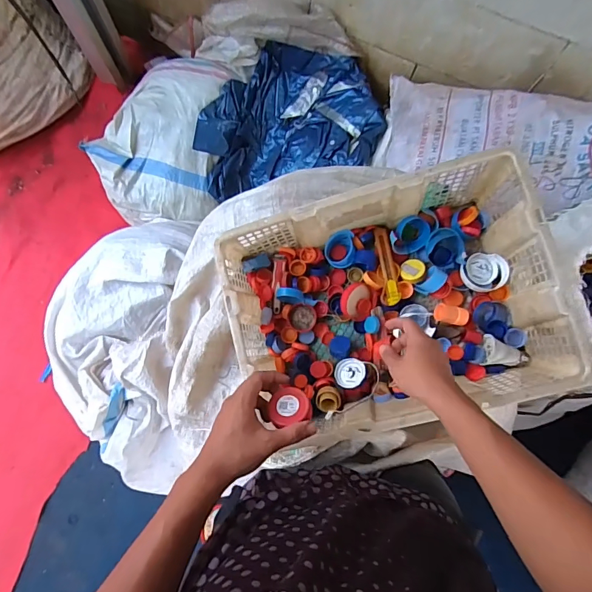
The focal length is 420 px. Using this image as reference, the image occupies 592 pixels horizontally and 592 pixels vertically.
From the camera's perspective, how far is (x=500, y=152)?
630mm

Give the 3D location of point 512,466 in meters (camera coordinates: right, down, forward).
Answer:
(0.215, 0.170, 0.420)

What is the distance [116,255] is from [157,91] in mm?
573

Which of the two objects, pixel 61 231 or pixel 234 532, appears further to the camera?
pixel 61 231

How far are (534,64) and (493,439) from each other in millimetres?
983

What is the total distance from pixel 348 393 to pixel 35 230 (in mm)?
1345

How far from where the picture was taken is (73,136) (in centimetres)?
153.3

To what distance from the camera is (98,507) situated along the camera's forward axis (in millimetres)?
1332

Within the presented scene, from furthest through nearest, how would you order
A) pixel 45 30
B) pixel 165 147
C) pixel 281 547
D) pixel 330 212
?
pixel 45 30 → pixel 165 147 → pixel 330 212 → pixel 281 547

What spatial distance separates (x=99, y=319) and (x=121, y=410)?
21.9 centimetres

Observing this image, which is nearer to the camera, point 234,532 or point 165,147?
point 234,532

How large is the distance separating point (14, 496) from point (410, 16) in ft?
5.943

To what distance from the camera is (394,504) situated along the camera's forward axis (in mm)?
498

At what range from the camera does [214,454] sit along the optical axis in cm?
45.3

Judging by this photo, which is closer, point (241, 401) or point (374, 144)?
point (241, 401)

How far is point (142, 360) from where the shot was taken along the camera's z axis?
0.857 metres

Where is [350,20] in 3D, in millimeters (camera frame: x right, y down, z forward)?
(141, -729, 1132)

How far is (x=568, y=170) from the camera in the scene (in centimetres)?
91.9

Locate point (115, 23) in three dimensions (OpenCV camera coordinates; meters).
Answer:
(-0.612, -0.916, 1.397)

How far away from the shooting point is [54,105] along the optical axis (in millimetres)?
1461

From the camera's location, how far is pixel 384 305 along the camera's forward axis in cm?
74.5

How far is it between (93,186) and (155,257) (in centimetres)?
85.3

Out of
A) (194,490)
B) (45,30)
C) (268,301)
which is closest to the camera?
(194,490)
